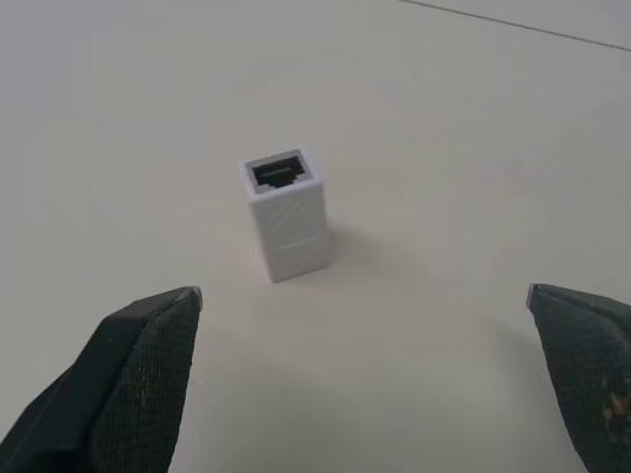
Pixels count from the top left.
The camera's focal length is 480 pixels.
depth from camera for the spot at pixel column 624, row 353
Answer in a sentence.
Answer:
The camera is 0.067 metres from the spot at pixel column 624, row 353.
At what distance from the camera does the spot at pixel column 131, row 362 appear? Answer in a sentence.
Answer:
The depth is 0.066 metres.
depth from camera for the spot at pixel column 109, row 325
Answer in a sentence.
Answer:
It's about 0.073 metres away.
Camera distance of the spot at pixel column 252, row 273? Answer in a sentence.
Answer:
It's roughly 0.140 metres from the lens.
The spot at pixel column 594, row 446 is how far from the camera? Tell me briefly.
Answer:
Looks like 0.073 metres.
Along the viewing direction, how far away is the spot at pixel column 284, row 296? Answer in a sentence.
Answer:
It's roughly 0.134 metres from the lens.
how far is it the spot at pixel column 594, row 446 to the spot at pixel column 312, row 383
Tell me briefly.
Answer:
About 0.058 metres apart.
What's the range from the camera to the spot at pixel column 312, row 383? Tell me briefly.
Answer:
Estimated at 0.110 metres.
